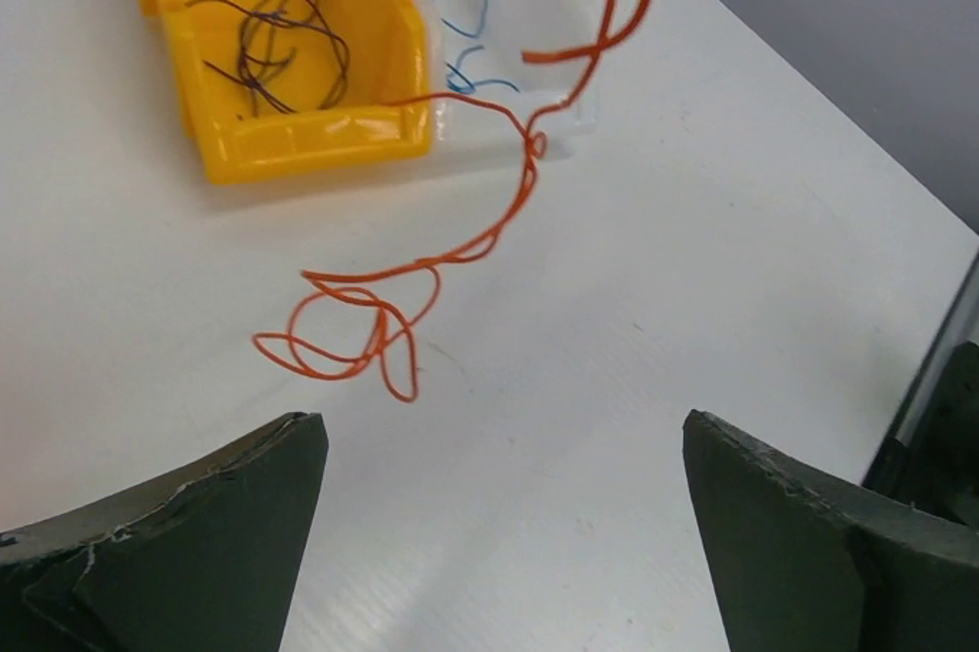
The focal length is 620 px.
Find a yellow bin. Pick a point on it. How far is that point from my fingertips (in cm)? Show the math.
Where the fingertips would meet: at (498, 430), depth: about 14.9 cm
Yellow bin: at (260, 142), depth: about 30.3 cm
Ahead = object depth - fingertip depth = 30.3 - 14.9 = 15.4 cm
Right of the fingertips: about -11.9 cm
Down from the fingertips: about -12.2 cm
Total distance = sqrt(ahead^2 + right^2 + down^2) = sqrt(15.4^2 + (-11.9)^2 + (-12.2)^2) = 23.0 cm
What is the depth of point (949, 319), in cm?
50.6
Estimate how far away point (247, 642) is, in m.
0.107
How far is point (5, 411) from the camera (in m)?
0.256
